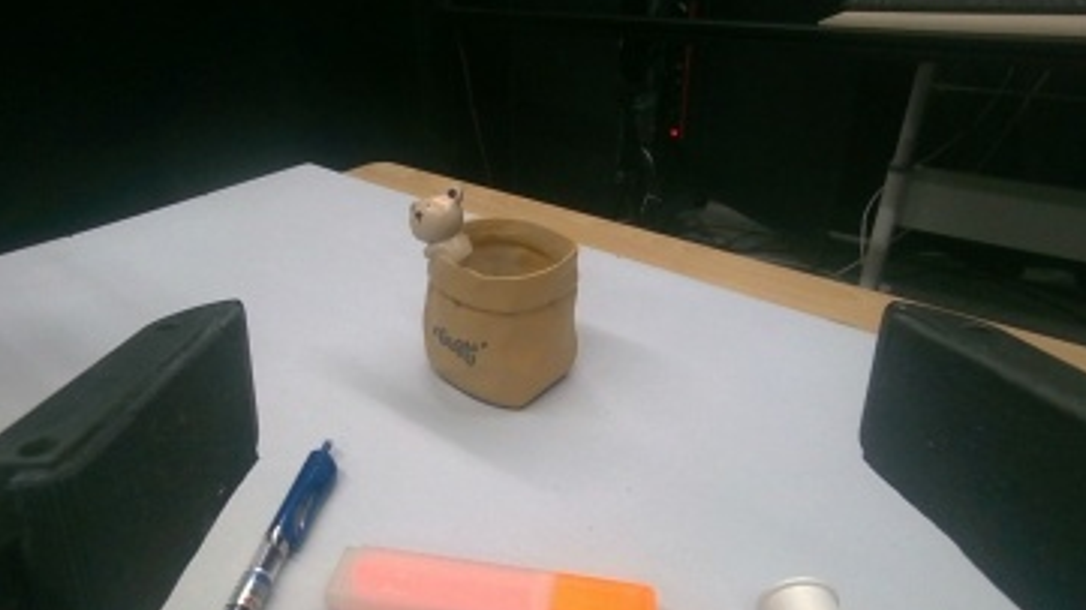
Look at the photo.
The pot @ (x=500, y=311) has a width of 7.6 cm.
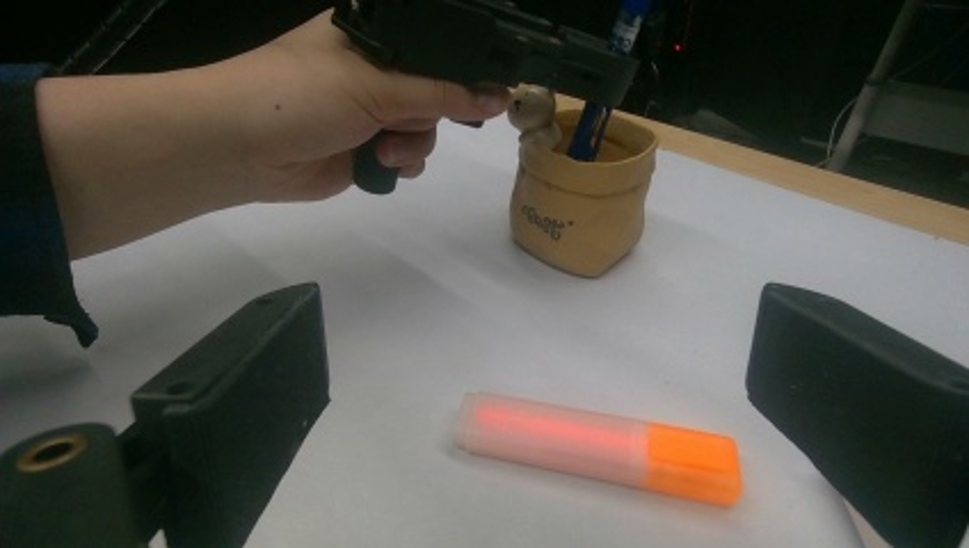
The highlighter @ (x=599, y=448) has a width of 2.7 cm.
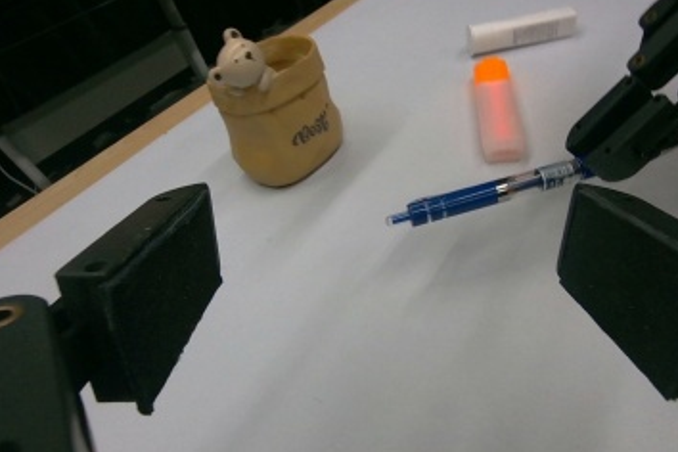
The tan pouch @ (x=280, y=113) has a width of 7.3 cm.
